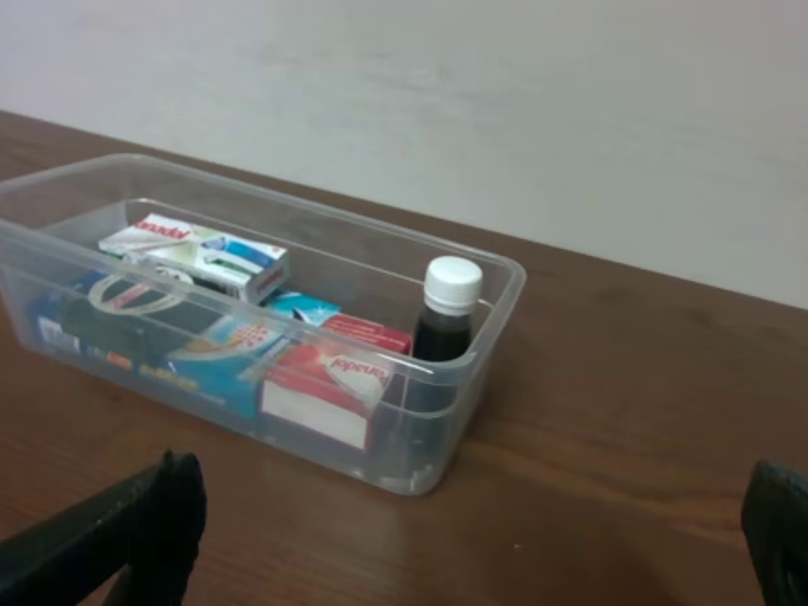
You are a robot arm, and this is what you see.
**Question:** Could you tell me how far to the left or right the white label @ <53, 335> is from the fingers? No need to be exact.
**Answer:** About 26 cm left, I think.

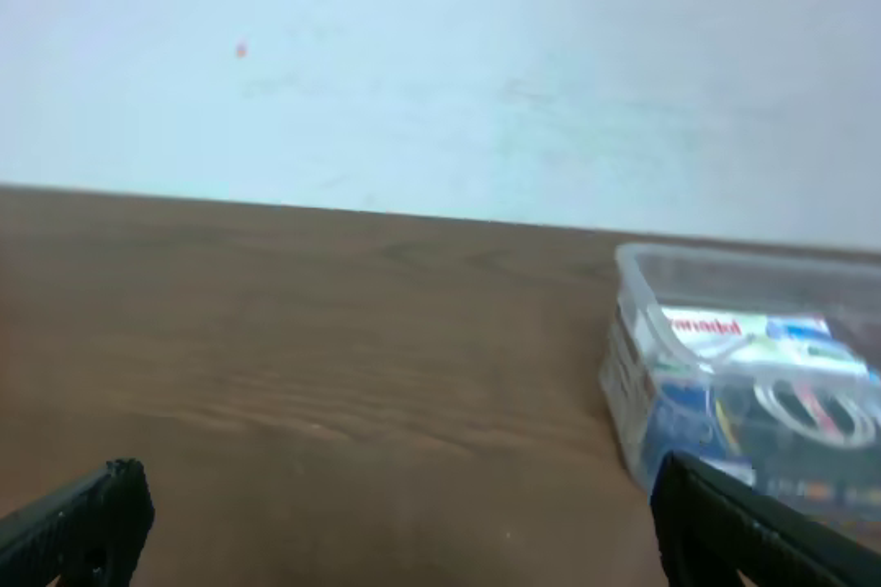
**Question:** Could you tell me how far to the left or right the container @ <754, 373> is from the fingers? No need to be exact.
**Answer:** About 17 cm right, I think.

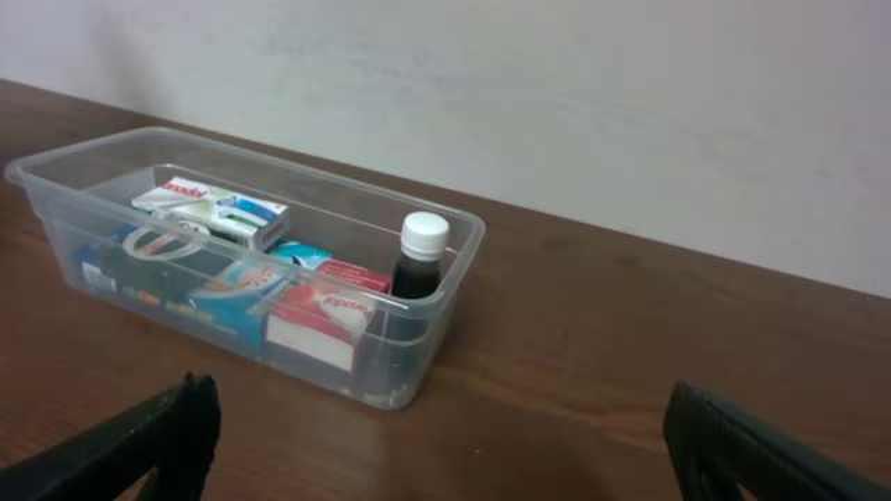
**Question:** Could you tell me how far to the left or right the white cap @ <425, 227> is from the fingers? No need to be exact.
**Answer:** About 1 cm left, I think.

